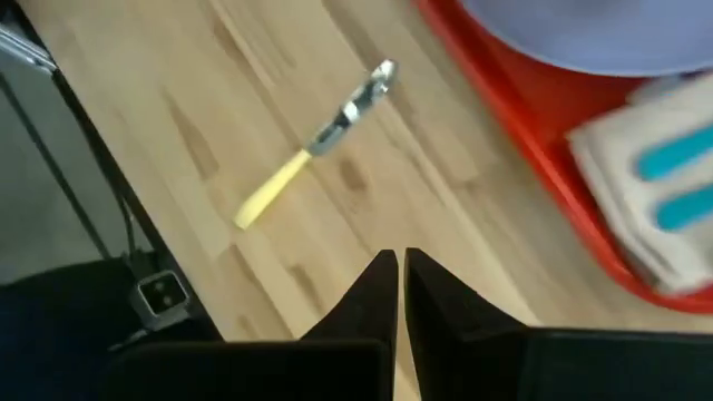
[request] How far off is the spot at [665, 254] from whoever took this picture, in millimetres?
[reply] The depth is 218 mm.
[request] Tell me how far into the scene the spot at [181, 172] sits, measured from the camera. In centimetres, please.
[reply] Roughly 40.3 cm.
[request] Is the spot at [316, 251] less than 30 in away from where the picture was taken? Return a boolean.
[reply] True
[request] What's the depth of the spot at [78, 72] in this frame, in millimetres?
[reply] 444 mm.
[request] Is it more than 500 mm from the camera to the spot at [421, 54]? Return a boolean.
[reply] False
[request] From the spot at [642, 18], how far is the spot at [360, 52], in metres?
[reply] Straight line: 0.190 m.
